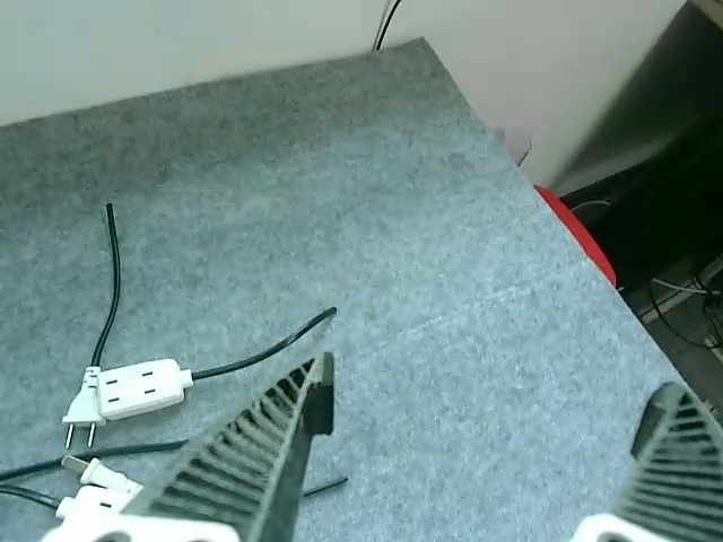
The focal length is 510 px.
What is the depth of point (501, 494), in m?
0.37
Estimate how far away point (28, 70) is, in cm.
39.3
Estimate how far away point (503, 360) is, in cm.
42.6
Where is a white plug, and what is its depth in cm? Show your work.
Pixel: (149, 386)
Opposite edges: (139, 364), (149, 411)
Apparent size = sqrt((149 - 139)^2 + (411 - 364)^2) = 48 px
True size ≈ 3.1 cm
Distance = focal length * true size / apparent size = 510 * 3.1 / 48 = 32.9 cm
